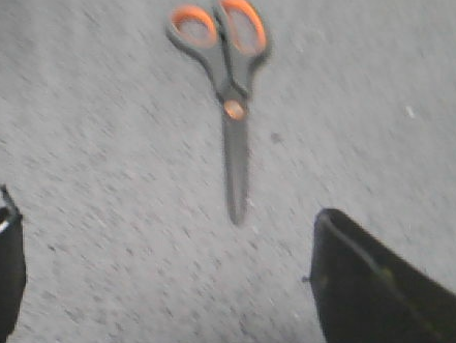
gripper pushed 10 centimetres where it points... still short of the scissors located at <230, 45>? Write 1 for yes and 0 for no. 1
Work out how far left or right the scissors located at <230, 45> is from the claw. 4.4 centimetres to the right
